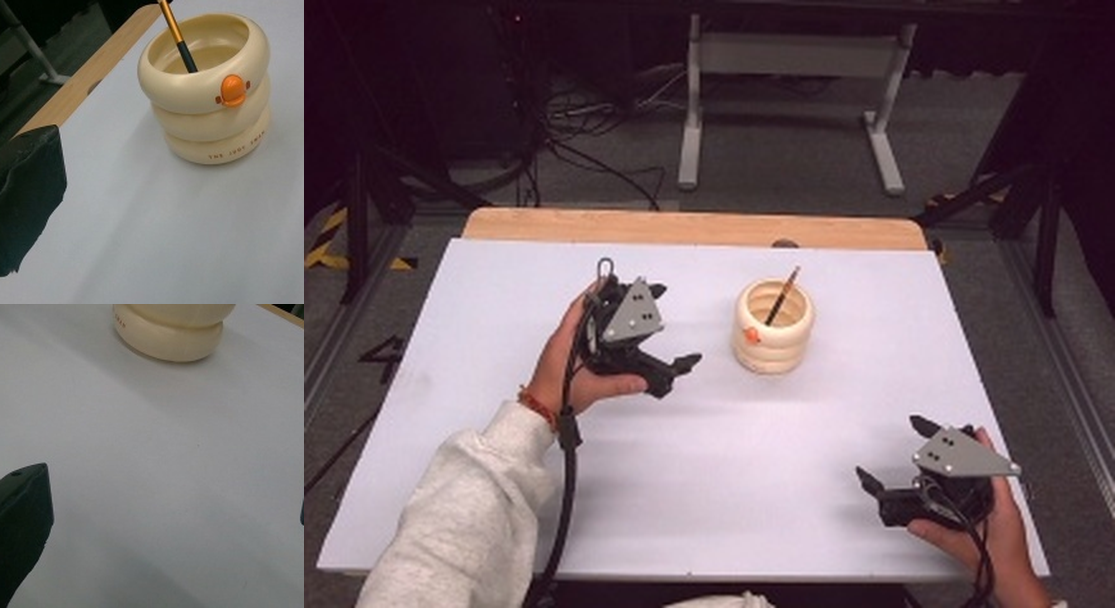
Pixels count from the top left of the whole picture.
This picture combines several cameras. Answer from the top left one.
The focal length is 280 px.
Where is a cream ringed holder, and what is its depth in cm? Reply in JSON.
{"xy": [207, 92], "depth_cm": 18.5}
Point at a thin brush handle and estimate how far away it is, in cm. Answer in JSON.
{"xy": [178, 37], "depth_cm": 22.1}
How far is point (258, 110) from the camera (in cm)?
21.6
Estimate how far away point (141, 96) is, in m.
0.355
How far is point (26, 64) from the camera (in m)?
2.037
